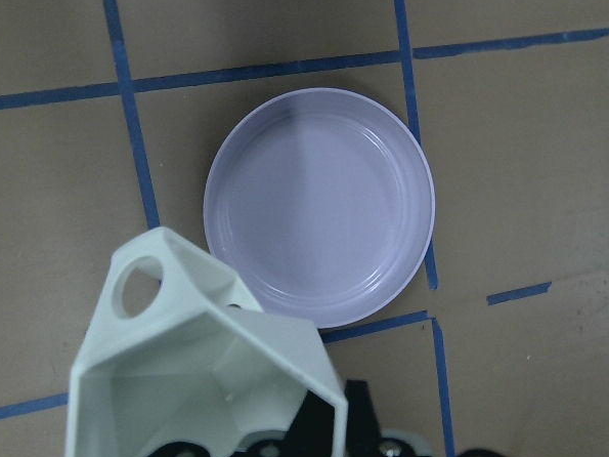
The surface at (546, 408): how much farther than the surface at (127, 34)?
approximately 13.1cm
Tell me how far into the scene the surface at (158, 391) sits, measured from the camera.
approximately 17.2cm
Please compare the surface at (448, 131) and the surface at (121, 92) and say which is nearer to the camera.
the surface at (121, 92)
